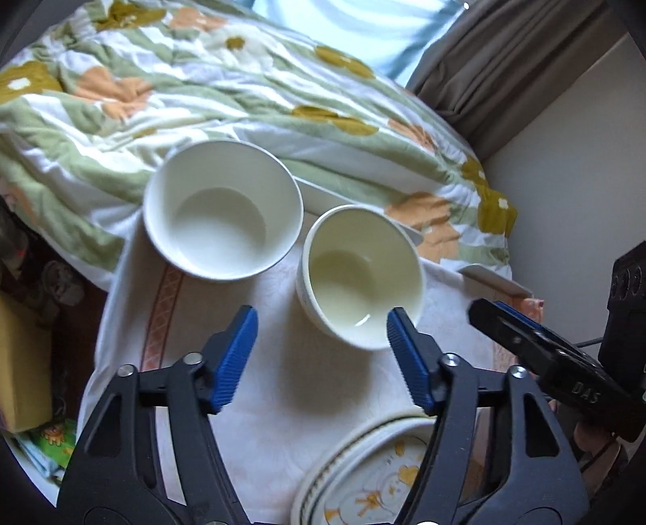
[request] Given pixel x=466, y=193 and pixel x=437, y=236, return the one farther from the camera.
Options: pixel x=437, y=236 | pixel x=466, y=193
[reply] pixel x=466, y=193
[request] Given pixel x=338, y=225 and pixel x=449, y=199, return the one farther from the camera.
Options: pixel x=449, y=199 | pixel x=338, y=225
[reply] pixel x=449, y=199
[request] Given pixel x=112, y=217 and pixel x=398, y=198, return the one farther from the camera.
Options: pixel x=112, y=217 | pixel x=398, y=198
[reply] pixel x=398, y=198
